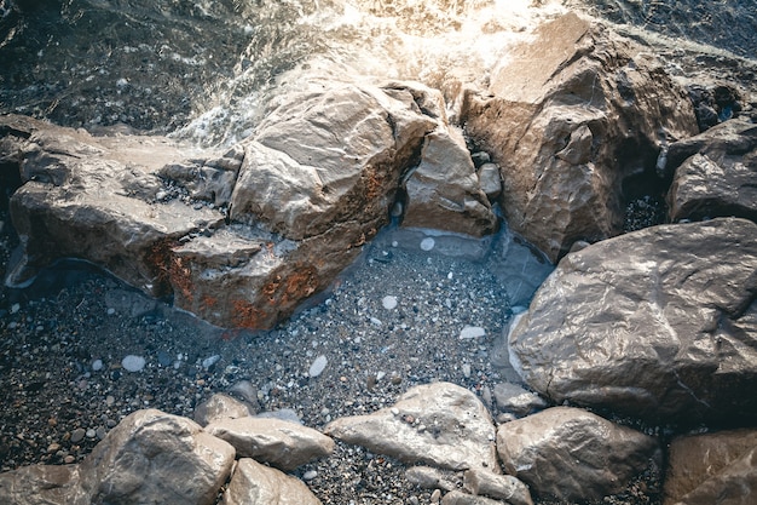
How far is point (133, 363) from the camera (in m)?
3.45
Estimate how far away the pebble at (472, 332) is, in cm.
367.4
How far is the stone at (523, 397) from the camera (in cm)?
327.9
